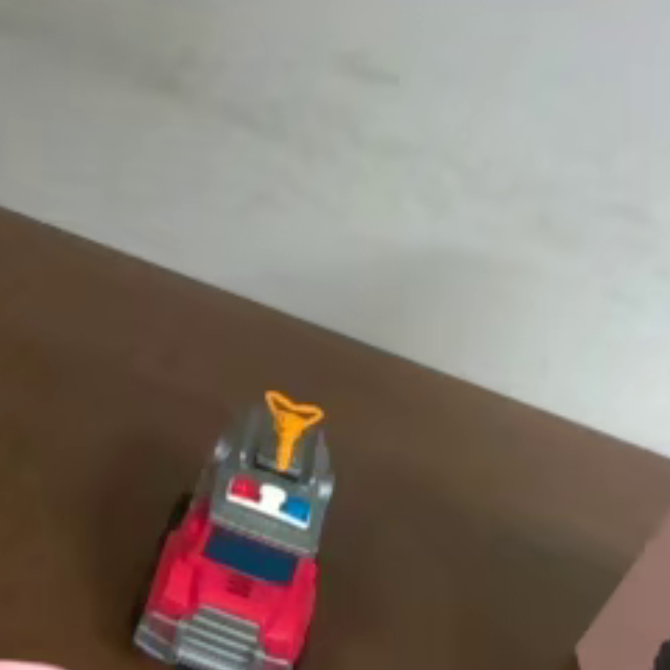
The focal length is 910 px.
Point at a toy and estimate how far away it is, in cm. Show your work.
Position in the image: (235, 579)
Opposite edges: (175, 514), (313, 558)
Apparent size = √((313 − 175)² + (558 − 514)²) = 145 px
Physical size ≈ 5.3 cm
Distance from the camera = focal length × physical size / apparent size = 910 × 5.3 / 145 = 33.3 cm
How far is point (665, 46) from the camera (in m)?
0.52
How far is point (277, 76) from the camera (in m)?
0.57
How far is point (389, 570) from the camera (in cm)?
42.1
